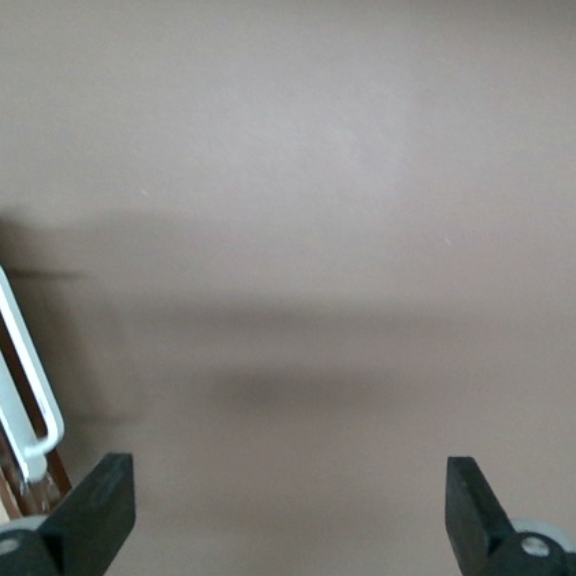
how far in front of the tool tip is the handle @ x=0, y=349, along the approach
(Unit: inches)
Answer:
10.5
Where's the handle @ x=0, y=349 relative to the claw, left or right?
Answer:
left
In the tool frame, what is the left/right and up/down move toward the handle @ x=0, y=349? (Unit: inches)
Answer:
10.0 to the left; 2.4 down
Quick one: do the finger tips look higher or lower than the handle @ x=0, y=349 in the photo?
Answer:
lower
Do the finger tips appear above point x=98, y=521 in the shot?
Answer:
yes
